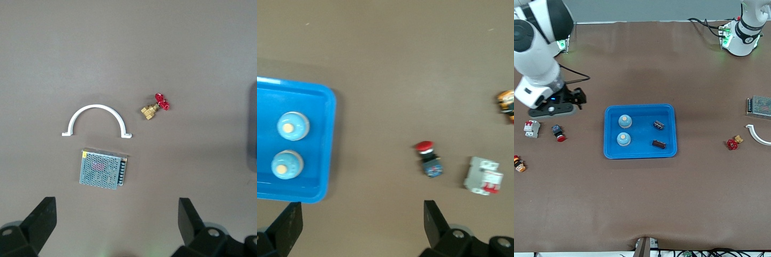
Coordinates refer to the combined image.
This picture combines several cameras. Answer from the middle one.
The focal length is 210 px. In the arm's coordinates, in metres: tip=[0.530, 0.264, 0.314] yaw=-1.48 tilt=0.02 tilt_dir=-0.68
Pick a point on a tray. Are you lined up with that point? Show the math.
Tray: at (324, 139)
Going straight down, the gripper lands at: (368, 141)
Offset right in the picture ≈ -0.093 m
Offset up in the picture ≈ 0.011 m
Picture right, in the arm's axes = (cos(yaw), sin(yaw)) = (cos(-1.48), sin(-1.48)) = (0.091, -0.996)
Picture up, in the arm's axes = (-sin(yaw), cos(yaw)) = (0.996, 0.091)
Move = offset right × picture right + offset up × picture up = -0.093 × (0.091, -0.996) + 0.011 × (0.996, 0.091) = (0.002, 0.094) m
Goal = tip + move = (0.530, 0.264) + (0.002, 0.094) = (0.532, 0.358) m
Length of the move = √(0.002² + 0.094²) = 0.094 m
Lined up (within 0.02 m)? 0.094 ≥ 0.02, so no
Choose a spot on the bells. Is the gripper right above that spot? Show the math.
Bells: at (293, 126)
Going straight down, the gripper lands at: (368, 141)
Offset right in the picture ≈ -0.152 m
Offset up in the picture ≈ 0.042 m
Picture right, in the arm's axes = (cos(yaw), sin(yaw)) = (cos(-1.48), sin(-1.48)) = (0.091, -0.996)
Picture up, in the arm's axes = (-sin(yaw), cos(yaw)) = (0.996, 0.091)
Move = offset right × picture right + offset up × picture up = -0.152 × (0.091, -0.996) + 0.042 × (0.996, 0.091) = (0.028, 0.155) m
Goal = tip + move = (0.530, 0.264) + (0.028, 0.155) = (0.558, 0.419) m
Length of the move = √(0.028² + 0.155²) = 0.158 m
Lined up (within 0.02 m)? 0.158 ≥ 0.02, so no
